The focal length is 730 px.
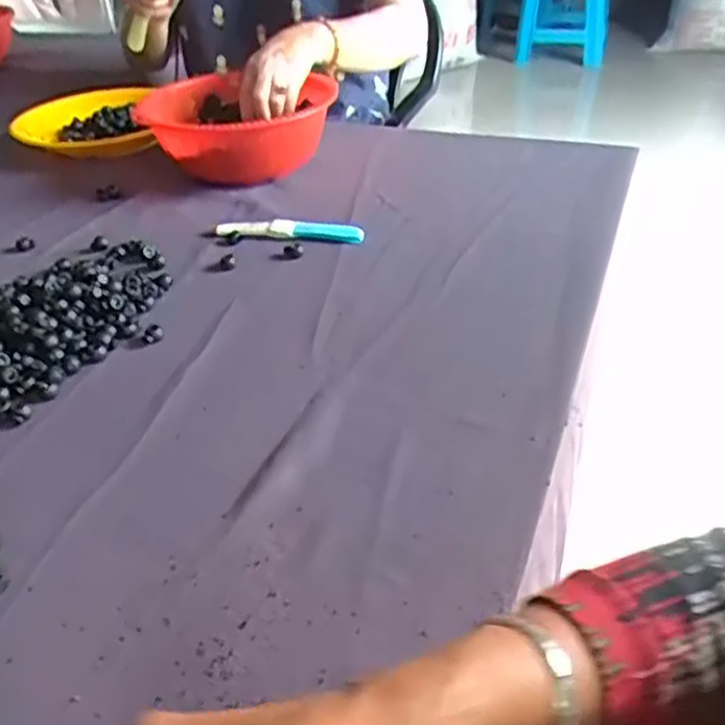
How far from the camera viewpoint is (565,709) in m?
0.259

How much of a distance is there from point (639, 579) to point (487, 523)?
149mm

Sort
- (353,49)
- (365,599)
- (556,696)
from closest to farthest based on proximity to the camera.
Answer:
(556,696) → (365,599) → (353,49)

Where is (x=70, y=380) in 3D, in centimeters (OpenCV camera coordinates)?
(-22.9, 1.4, 57.7)

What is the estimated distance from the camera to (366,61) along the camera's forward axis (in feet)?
3.455

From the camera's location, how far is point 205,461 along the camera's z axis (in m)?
0.509

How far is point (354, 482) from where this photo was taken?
18.85 inches

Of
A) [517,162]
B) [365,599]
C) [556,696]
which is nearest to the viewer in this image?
[556,696]

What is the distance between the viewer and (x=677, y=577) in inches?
12.04

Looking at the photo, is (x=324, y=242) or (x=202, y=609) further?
(x=324, y=242)

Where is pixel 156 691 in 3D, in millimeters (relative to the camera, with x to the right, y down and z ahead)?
(-104, 166, 371)

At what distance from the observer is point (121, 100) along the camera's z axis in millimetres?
1031

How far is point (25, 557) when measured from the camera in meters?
0.444

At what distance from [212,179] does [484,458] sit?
51.1cm

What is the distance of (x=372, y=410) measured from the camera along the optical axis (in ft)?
1.762

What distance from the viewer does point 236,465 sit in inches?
20.03

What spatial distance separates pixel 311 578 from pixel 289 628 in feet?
0.104

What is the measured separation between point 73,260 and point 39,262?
1.33 inches

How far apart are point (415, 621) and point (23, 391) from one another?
1.152 ft

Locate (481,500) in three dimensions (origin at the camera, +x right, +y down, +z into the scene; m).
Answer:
(0.075, 0.087, 0.463)

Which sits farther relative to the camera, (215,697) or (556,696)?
(215,697)

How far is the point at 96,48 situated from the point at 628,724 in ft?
5.699

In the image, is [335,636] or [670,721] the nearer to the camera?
[670,721]
